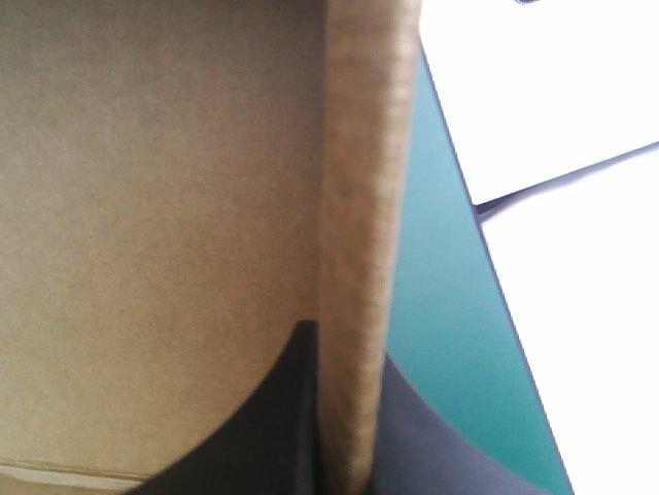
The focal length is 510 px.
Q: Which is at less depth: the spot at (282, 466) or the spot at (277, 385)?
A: the spot at (282, 466)
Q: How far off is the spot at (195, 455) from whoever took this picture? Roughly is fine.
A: approximately 68 mm
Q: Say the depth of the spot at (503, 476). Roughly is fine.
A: approximately 64 mm
